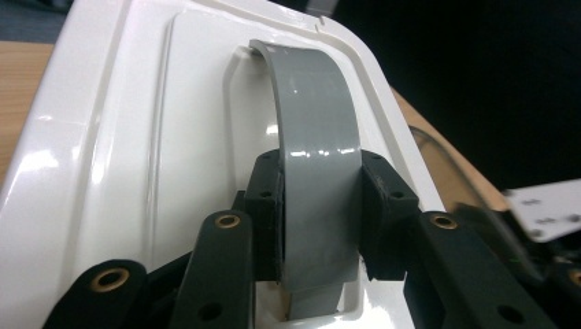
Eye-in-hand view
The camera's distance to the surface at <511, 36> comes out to 101.1 cm.
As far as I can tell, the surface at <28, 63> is 34.1 cm from the camera.
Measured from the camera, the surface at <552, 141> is 97.9 cm away.
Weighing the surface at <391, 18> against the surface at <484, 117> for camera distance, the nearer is the surface at <484, 117>.
